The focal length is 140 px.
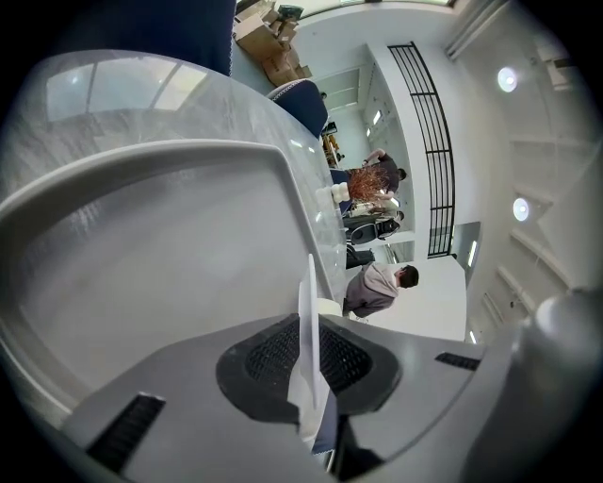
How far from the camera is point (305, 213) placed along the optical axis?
0.718ft

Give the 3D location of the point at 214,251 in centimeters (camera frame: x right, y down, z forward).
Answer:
(-6.5, 0.6, 9.4)

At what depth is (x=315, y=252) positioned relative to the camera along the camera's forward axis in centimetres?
24.4

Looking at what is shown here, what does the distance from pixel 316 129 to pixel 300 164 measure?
15.10 inches

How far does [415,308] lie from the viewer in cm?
237.7

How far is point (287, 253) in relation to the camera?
0.185 m

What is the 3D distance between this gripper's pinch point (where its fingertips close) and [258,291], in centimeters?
5.5

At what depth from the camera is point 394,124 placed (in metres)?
2.642

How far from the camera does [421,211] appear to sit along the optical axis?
3025 mm

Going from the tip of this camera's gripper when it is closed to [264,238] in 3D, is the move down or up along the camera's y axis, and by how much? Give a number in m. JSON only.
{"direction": "up", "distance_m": 0.059}

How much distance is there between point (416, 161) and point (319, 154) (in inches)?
143.69

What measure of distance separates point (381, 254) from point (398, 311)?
7.793 feet

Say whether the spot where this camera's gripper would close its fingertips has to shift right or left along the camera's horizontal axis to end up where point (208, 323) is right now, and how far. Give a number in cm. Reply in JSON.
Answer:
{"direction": "left", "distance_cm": 7.3}

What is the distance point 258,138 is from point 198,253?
0.182m

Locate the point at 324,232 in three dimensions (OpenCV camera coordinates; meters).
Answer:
(0.059, -0.031, 0.408)

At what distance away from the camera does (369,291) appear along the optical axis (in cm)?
105.4

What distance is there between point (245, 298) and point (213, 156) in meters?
0.117

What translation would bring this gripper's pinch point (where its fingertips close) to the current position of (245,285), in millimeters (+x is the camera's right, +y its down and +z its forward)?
(-59, -17, 6)

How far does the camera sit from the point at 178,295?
0.066 metres

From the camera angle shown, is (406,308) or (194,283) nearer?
(194,283)

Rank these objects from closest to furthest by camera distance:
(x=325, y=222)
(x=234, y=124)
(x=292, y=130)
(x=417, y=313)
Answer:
(x=234, y=124), (x=292, y=130), (x=325, y=222), (x=417, y=313)

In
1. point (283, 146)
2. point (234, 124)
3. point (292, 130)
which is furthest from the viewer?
point (292, 130)

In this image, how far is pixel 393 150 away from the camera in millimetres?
3232

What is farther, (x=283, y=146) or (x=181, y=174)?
(x=283, y=146)

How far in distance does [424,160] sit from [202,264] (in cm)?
427.8

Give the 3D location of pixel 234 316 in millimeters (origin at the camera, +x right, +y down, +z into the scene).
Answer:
(-55, 58, 99)

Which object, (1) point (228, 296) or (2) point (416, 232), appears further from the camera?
(2) point (416, 232)
